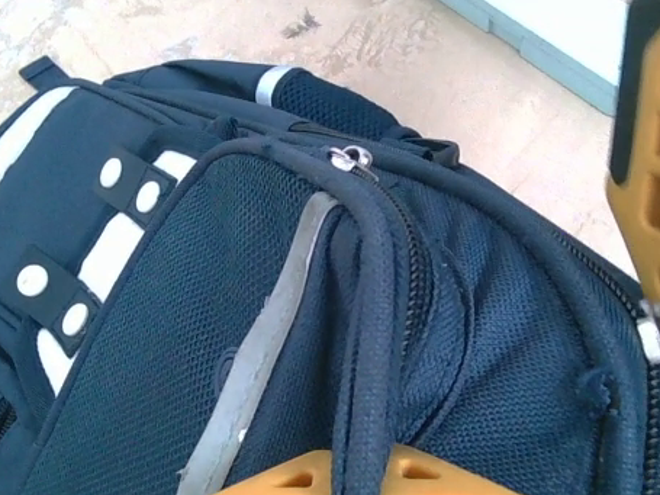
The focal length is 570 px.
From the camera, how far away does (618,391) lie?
0.329 ft

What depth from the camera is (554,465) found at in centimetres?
9.8

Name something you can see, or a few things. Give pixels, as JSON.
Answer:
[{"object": "backpack", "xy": [251, 285]}]

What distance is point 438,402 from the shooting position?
0.105 m

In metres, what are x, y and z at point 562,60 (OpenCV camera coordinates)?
(0.152, -0.122, 0.371)

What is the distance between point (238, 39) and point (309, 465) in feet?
1.343

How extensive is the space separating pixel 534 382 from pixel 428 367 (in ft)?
0.066

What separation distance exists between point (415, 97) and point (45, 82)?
275 millimetres

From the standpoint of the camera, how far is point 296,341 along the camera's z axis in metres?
0.113

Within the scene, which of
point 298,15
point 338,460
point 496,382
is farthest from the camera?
point 298,15

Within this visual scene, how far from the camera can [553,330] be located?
0.109 meters

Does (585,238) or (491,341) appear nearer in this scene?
(491,341)

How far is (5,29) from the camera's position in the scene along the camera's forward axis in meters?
0.477

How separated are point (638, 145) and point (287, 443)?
0.080 m

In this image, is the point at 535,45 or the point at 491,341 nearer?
the point at 491,341

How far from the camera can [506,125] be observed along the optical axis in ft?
1.212

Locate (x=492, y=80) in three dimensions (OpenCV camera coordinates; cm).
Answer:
(11.2, -11.4, 39.0)

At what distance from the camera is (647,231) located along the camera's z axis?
86 mm
